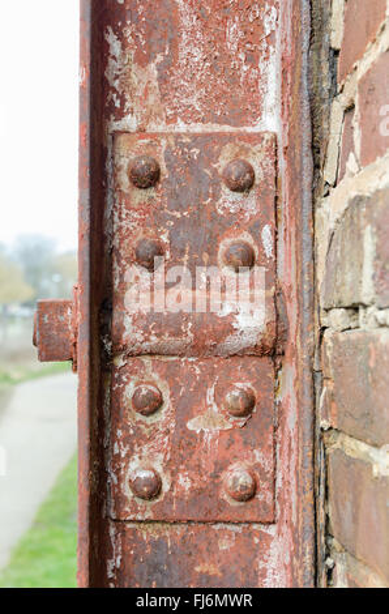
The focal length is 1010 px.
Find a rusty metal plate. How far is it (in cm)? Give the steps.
Position in the image: (191, 243)
Endpoints: (186, 353), (199, 136)
Size in pixels = √((199 − 186)² + (353 − 136)²) = 217 px
Actual size ≈ 16.7 cm
Depth = focal length × actual size / size in pixels = 1010 × 16.7 / 217 = 77.7 cm
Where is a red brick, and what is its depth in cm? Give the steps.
Position in the image: (346, 141)
Endpoints: (340, 180), (353, 107)
Size in pixels = √((353 − 340)² + (180 − 107)²) = 74 px
Actual size ≈ 5.4 cm
Depth = focal length × actual size / size in pixels = 1010 × 5.4 / 74 = 73.7 cm
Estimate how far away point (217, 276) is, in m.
0.779
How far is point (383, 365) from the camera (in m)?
0.664
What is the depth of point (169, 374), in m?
0.774
